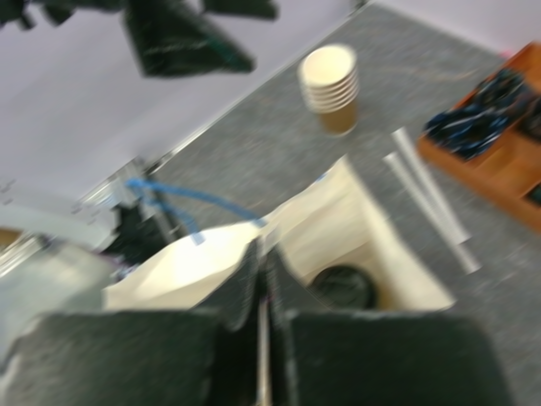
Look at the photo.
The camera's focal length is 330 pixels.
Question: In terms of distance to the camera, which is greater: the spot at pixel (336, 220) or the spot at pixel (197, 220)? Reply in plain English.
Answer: The more distant is the spot at pixel (197, 220).

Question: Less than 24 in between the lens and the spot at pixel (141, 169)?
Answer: No

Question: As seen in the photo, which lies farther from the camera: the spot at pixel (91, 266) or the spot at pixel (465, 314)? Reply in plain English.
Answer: Probably the spot at pixel (91, 266).

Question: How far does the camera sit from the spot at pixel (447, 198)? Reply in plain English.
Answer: The spot at pixel (447, 198) sits about 21 in away.

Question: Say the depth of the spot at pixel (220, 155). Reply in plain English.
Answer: Roughly 30 in.

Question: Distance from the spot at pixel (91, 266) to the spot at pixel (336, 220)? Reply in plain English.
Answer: That's roughly 24 in.

